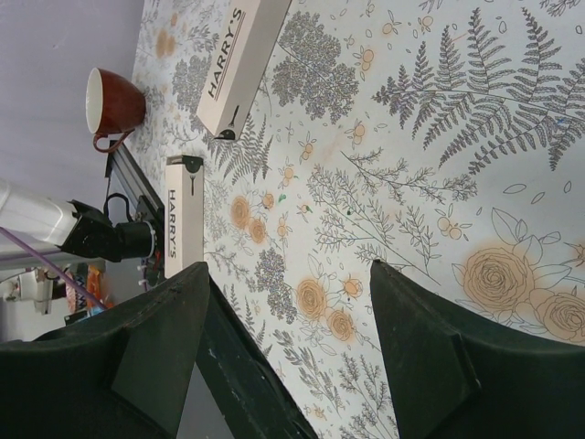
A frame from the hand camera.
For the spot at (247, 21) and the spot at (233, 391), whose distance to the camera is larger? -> The spot at (233, 391).
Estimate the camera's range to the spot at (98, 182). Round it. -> 33 in.
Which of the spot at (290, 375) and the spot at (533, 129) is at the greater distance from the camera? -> The spot at (290, 375).
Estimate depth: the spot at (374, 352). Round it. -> 12 in.
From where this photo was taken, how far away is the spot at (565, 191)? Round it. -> 8 in.
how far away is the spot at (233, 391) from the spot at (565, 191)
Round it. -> 17 in.
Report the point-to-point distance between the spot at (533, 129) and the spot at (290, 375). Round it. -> 12 in.
